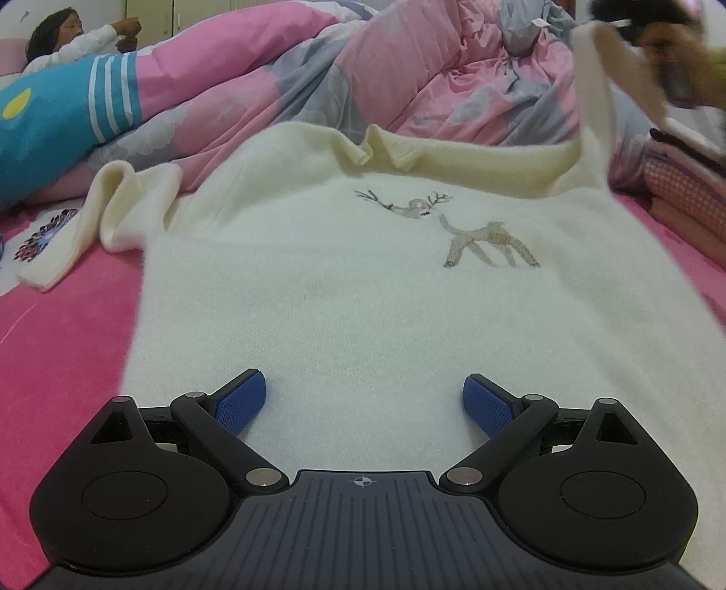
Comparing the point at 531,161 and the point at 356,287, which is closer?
the point at 356,287

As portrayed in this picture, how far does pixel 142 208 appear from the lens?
252mm

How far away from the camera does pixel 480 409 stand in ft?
0.398

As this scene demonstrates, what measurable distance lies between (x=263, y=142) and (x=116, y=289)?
8.18 inches

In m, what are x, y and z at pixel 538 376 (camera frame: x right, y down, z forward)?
(0.086, 0.038, 0.150)

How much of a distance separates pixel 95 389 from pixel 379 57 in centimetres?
48.2

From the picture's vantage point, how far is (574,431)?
81mm

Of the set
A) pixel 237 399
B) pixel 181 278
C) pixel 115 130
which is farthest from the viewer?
pixel 115 130

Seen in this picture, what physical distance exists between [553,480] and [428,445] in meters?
0.073

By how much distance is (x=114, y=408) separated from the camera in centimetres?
7.6

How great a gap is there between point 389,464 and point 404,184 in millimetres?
330

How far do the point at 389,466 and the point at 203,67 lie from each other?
0.513 meters

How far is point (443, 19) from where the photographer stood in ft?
1.383

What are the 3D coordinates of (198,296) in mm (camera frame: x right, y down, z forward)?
(-95, -2, 180)

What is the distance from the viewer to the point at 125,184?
276 mm

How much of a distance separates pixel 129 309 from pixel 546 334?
0.267 m

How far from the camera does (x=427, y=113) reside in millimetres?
433

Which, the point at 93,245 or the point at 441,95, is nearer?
the point at 93,245

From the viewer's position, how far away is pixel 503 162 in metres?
0.406

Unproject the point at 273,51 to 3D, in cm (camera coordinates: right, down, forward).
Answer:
(-14.2, -39.2, 41.9)

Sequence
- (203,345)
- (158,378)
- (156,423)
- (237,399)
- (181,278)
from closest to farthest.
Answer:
(156,423), (237,399), (158,378), (203,345), (181,278)

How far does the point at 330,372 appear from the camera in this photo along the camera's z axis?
155 millimetres

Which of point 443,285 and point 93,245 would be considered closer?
point 443,285
